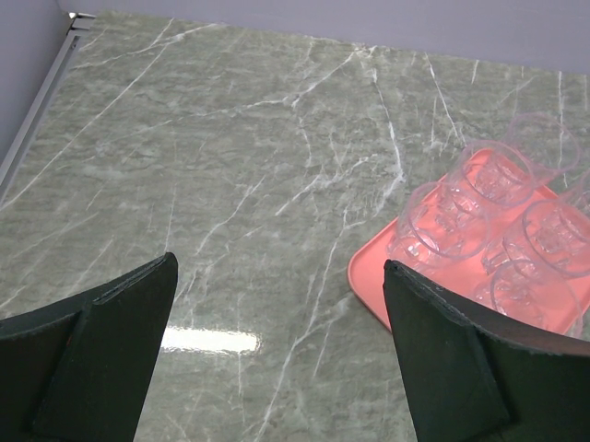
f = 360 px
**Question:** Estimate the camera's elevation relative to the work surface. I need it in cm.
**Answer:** 38.3 centimetres

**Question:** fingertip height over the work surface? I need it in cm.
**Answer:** 24.1 centimetres

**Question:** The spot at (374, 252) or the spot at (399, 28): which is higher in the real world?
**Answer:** the spot at (399, 28)

